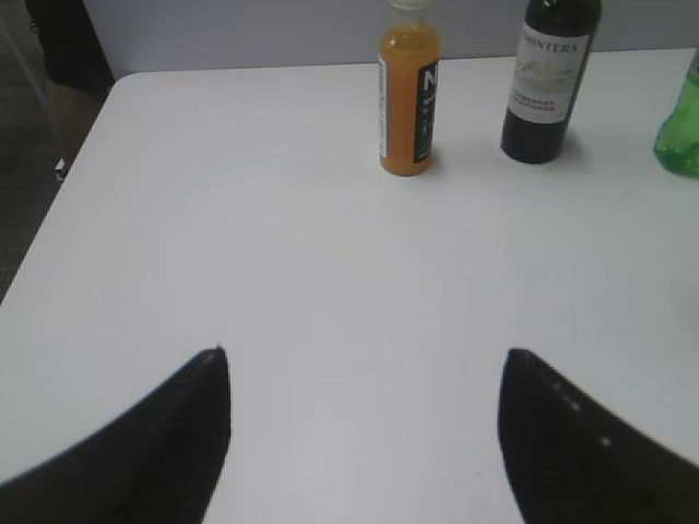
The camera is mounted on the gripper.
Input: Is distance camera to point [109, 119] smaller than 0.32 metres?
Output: No
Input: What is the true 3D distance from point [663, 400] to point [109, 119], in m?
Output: 0.550
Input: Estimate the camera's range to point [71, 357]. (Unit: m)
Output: 0.373
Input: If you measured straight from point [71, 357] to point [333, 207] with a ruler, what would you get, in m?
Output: 0.233
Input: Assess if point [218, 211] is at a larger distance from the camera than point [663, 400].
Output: Yes
